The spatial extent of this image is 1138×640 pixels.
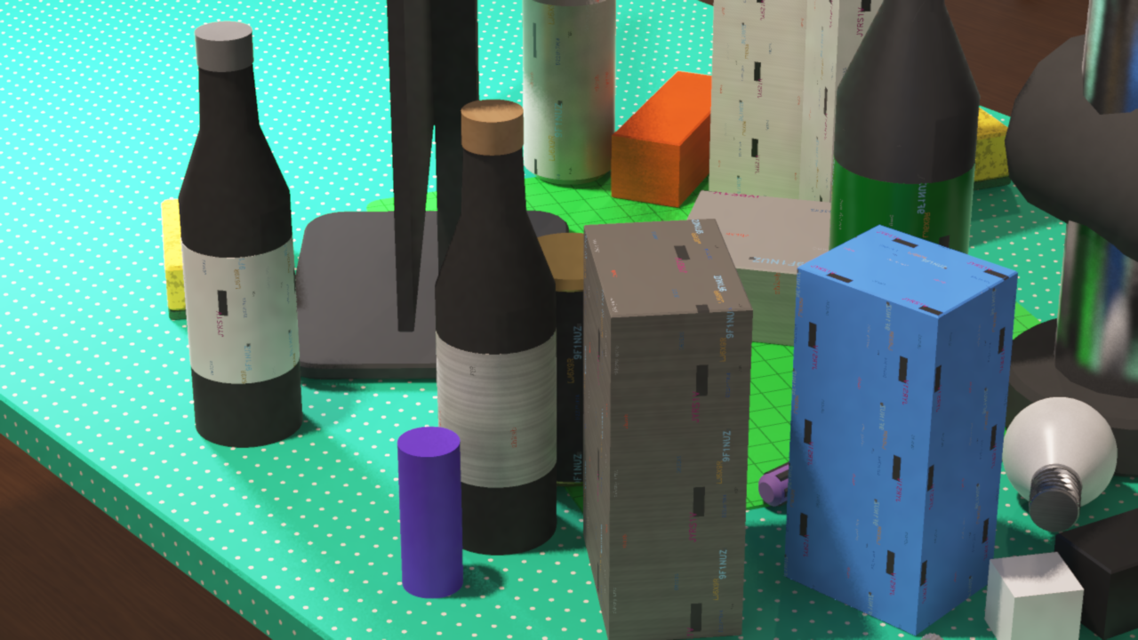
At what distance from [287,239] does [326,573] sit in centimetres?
19.2

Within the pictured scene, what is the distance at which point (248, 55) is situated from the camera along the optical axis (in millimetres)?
1302

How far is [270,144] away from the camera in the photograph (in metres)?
1.769

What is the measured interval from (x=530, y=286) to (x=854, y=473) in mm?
181

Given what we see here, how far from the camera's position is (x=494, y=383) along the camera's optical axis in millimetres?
1235

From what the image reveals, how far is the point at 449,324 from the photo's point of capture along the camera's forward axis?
1232 millimetres

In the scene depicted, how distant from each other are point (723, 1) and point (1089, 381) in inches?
15.35

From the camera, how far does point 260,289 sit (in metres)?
1.340

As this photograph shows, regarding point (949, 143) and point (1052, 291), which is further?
point (1052, 291)

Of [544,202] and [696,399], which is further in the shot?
[544,202]

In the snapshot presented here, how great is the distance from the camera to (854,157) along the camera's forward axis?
1331mm

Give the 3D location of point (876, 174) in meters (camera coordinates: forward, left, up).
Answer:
(1.325, -0.162, 0.077)

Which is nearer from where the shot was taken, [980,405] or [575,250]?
[980,405]

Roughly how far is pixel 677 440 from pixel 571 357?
0.494ft

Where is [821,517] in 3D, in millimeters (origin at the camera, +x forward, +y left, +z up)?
(1229, -123, -97)

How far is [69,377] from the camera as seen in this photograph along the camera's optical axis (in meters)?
1.454

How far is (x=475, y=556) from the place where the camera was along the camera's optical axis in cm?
127.9
